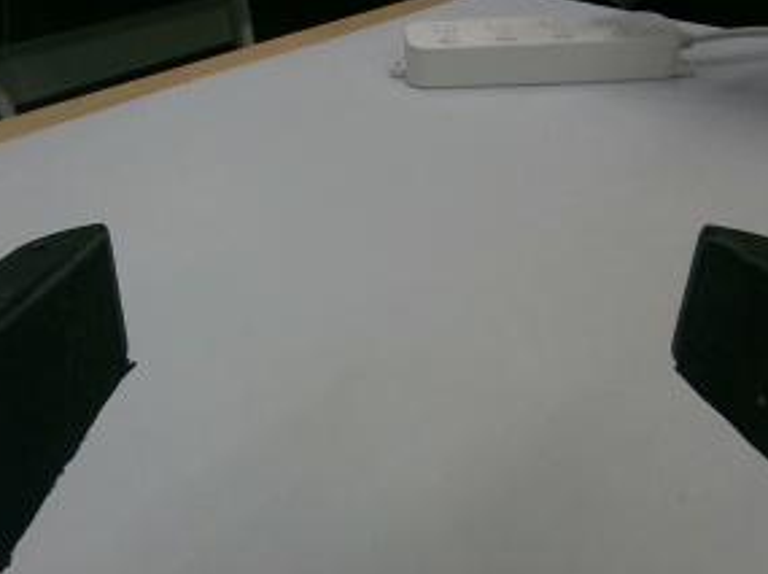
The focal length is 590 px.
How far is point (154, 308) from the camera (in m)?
0.269
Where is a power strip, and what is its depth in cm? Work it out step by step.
Position in the image: (618, 47)
Endpoints: (405, 56), (684, 43)
Size in the image = √((684 - 405)² + (56 - 43)²) = 279 px
Actual size ≈ 20.4 cm
Distance = focal length × actual size / size in the image = 590 × 20.4 / 279 = 43.1 cm
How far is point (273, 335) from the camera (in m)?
0.251
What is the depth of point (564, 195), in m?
0.324
